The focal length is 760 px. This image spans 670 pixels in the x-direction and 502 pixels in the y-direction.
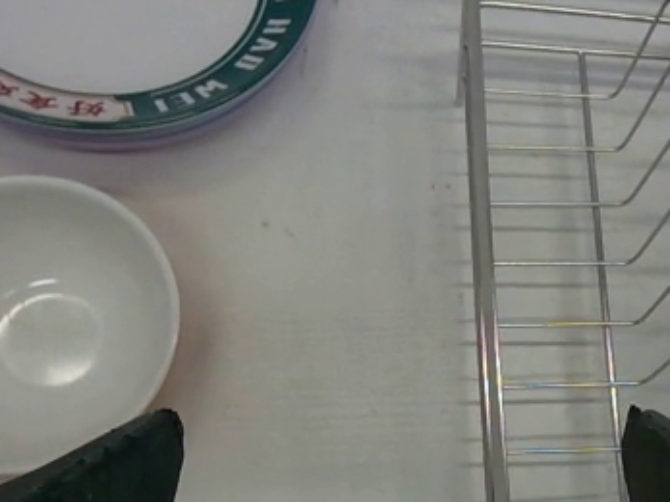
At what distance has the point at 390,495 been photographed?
13.36 inches

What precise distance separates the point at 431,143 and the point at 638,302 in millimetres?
136

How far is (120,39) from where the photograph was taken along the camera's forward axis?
1.199 ft

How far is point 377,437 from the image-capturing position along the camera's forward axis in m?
0.347

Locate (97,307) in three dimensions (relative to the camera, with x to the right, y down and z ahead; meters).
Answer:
(-0.104, 0.026, 0.350)

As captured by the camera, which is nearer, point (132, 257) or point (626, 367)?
point (132, 257)

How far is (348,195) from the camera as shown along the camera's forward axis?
38.5 cm

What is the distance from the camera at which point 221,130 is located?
39.2 centimetres

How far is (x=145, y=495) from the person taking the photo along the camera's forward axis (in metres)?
0.133

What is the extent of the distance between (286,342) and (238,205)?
0.235ft

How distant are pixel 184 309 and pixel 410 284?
0.354ft

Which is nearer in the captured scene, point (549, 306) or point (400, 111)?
point (549, 306)

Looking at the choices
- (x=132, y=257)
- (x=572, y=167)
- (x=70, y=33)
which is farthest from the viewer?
(x=572, y=167)

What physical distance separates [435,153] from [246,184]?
0.320 feet

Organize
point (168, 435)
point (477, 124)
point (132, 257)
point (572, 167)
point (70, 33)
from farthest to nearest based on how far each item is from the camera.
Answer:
point (572, 167) → point (70, 33) → point (132, 257) → point (477, 124) → point (168, 435)

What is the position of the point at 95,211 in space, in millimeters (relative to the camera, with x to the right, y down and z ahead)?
(-95, -15, 321)

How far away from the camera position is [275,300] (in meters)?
0.366

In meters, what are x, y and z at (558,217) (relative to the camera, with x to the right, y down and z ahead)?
(0.118, -0.018, 0.389)

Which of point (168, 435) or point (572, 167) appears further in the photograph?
point (572, 167)

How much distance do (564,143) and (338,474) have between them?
0.212 metres

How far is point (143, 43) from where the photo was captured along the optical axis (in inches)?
14.45

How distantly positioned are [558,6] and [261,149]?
0.622ft

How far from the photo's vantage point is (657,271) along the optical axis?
38.3 cm
